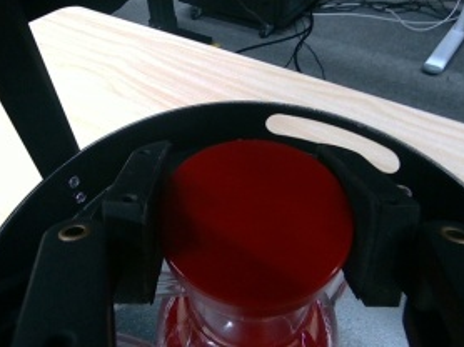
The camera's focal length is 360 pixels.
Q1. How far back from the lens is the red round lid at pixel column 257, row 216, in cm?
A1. That's 7.9 centimeters.

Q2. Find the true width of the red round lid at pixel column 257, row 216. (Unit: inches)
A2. 1.6 inches wide.

